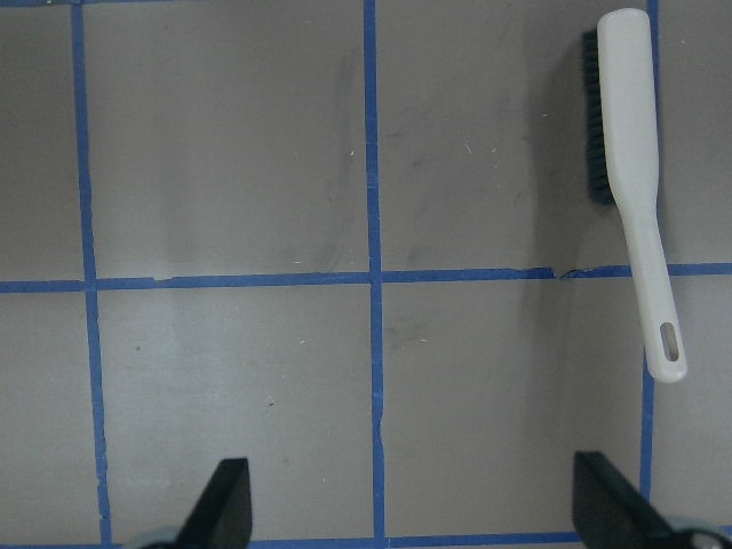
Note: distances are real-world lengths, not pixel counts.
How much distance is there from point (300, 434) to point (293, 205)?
200 millimetres

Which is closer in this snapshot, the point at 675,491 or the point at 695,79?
the point at 695,79

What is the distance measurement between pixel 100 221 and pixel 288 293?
0.17 meters

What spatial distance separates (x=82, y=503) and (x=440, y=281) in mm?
374

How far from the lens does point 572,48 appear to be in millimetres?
439

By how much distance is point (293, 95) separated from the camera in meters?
0.44

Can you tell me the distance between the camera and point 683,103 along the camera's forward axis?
44.3 cm

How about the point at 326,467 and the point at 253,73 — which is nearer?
the point at 253,73

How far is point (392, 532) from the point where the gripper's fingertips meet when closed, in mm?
358

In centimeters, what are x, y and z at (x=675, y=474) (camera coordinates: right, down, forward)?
(27.5, 17.7, 47.2)

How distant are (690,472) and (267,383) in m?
0.39

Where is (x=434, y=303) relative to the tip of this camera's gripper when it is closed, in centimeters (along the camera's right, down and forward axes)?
(4.5, -3.4, 29.7)

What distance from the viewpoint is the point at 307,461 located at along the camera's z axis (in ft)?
1.54

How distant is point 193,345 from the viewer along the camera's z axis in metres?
0.46

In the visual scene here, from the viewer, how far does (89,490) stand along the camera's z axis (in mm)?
470

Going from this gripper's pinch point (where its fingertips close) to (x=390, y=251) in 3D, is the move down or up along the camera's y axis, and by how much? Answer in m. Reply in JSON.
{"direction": "up", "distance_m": 0.079}

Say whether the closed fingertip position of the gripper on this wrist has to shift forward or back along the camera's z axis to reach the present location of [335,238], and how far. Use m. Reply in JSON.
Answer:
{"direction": "forward", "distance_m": 0.292}

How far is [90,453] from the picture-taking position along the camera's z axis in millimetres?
467

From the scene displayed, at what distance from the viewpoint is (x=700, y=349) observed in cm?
46.2

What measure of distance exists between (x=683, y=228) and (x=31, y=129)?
55.7 cm

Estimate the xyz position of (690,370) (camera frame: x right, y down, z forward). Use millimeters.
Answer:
(283, 82, 464)

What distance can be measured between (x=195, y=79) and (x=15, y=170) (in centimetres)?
17.1

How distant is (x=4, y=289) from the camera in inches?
17.84

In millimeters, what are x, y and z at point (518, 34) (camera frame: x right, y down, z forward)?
(125, -200, 438)
